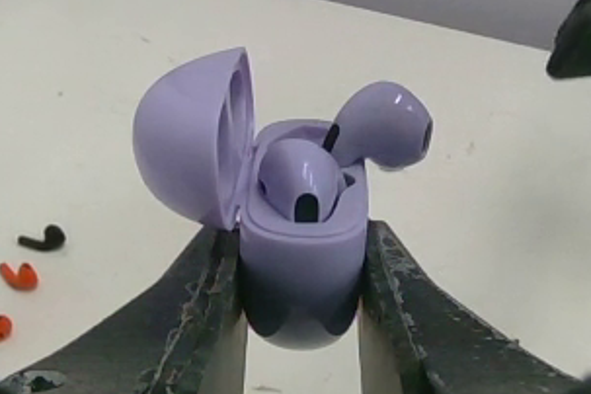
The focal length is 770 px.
### How much jaw opening does the lavender earbud @ [383, 127] require?
About 0.017 m.

### What is the Euclidean distance between the lavender earbud @ [383, 127] and the lavender charging case @ [196, 147]?
About 0.035 m.

